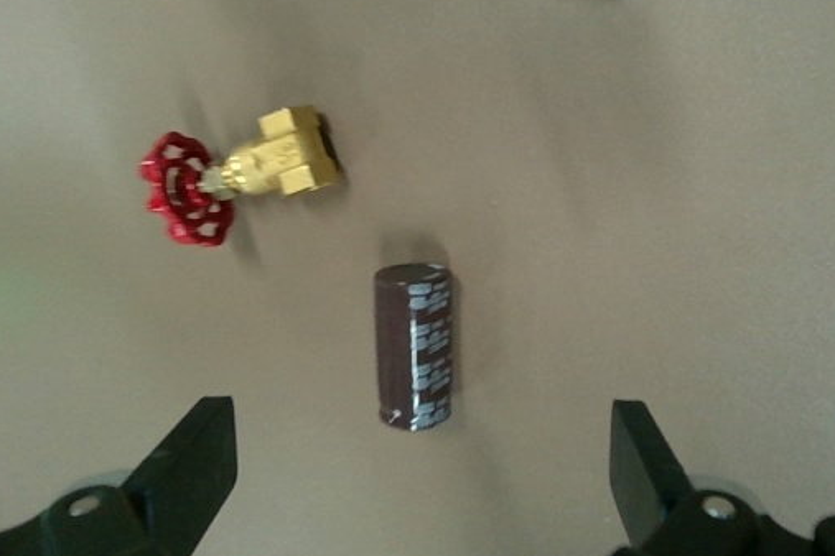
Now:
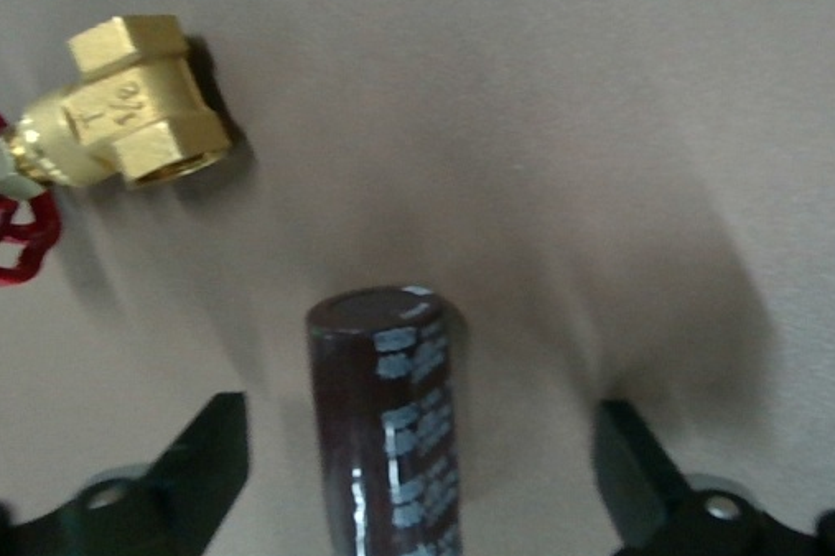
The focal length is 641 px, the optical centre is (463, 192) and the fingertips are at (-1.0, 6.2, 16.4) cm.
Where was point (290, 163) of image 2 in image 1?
[369, 188]
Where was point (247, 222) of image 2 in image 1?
[343, 220]
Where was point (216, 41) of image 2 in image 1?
[333, 118]
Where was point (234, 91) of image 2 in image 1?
[341, 146]
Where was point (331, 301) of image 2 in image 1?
[387, 268]
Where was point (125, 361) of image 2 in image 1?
[263, 295]
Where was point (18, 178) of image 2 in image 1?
[225, 189]
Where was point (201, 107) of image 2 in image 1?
[325, 156]
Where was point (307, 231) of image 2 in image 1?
[376, 227]
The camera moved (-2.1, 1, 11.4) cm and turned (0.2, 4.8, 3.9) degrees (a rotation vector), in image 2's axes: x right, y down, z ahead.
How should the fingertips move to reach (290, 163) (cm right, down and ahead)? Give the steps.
In image 1: (369, 188)
Lens distortion: small
With the camera's turn undone = (369, 188) rotated by (-0.2, -4.8, -3.9) degrees = (313, 199)
Disparity in y = 199 - 163 = 36 px
Pixels from centre = 199 - 192 = 7 px
Depth = (focal length · move down - pixels from centre · move ahead) / disparity = (641 · 1 - 7 · 11.4) / 36 = (641 - 79.8) / 36 = 561.2 / 36 = 15.6 cm
Right of the camera = (x - centre x) · depth / focal length = (290 - 463) · 15.6 / 641 = -4.2 cm
Down from the camera = (y - centre y) · depth / focal length = (163 - 192) · 15.6 / 641 = -0.7 cm
Offset = (right, down, depth) - fingertips = (-4.2, -0.7, 15.6) - (-1.0, 6.2, 16.4) = (-3.2, -6.9, -0.8) cm
Between the fingers? no
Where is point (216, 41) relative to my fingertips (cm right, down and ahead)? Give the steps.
In image 1: (333, 118)
Lens distortion: small
With the camera's turn undone = (333, 118) rotated by (-0.2, -4.8, -3.9) degrees = (271, 130)
Disparity in y = 130 - 41 = 89 px
Pixels from centre = 130 - 192 = -62 px
Depth = (focal length · move down - pixels from centre · move ahead) / disparity = (641 · 1 - (-62) · 11.4) / 89 = (641 - (-706.8)) / 89 = 1347.8 / 89 = 15.1 cm
Right of the camera = (x - centre x) · depth / focal length = (216 - 463) · 15.1 / 641 = -5.8 cm
Down from the camera = (y - centre y) · depth / focal length = (41 - 192) · 15.1 / 641 = -3.6 cm
Offset = (right, down, depth) - fingertips = (-5.8, -3.6, 15.1) - (-1.0, 6.2, 16.4) = (-4.8, -9.8, -1.3) cm
Between the fingers? no
